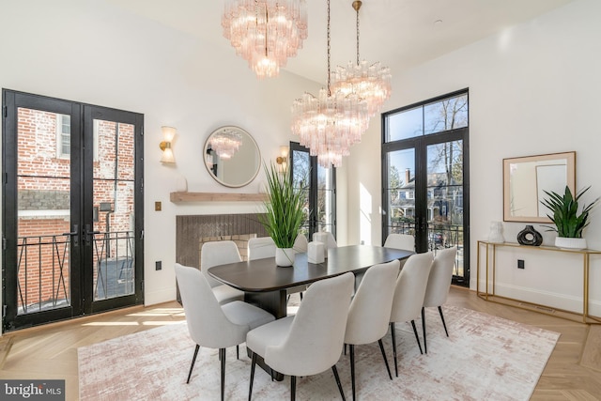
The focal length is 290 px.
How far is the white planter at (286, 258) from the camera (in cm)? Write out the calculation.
Edge pixels: (274, 257), (294, 257)
True size ≈ 17.1 cm
Apparent size = 294 − 274 = 20 px
Depth = focal length × true size ÷ apparent size = 290 × 17.1 ÷ 20 = 247.9 cm
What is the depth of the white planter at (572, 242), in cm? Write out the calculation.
Edge pixels: (554, 242), (586, 244)
True size ≈ 35.6 cm
Apparent size = √((586 − 554)² + (244 − 242)²) = 32 px
Depth = focal length × true size ÷ apparent size = 290 × 35.6 ÷ 32 = 322.6 cm
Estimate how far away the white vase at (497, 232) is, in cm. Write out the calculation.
Edge pixels: (496, 221), (496, 242)
True size ≈ 28.2 cm
Apparent size = 242 − 221 = 21 px
Depth = focal length × true size ÷ apparent size = 290 × 28.2 ÷ 21 = 389.4 cm
